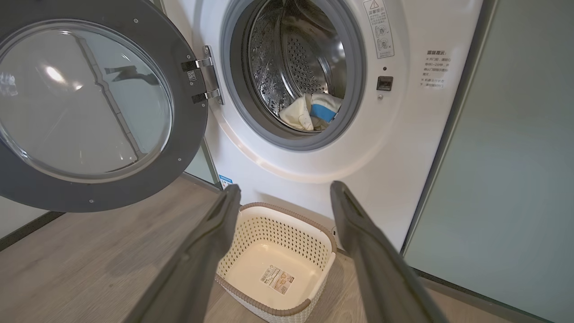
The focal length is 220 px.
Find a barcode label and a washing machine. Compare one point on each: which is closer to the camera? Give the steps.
Barcode label: at (278, 279), depth ≈ 57.0 cm
Washing machine: at (128, 81), depth ≈ 42.2 cm
Compare the depths: 42.2 < 57.0
Closer: washing machine
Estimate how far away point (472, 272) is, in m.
0.41
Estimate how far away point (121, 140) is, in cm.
45.1
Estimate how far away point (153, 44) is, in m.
0.41
